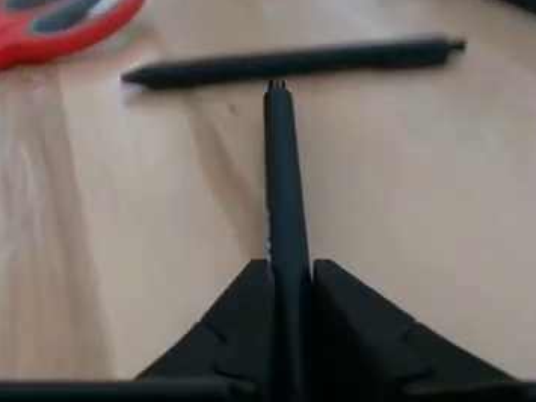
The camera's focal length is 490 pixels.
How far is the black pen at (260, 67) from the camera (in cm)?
20.2
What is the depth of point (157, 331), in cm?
10.5
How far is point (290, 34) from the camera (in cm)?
22.3
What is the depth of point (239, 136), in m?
0.161
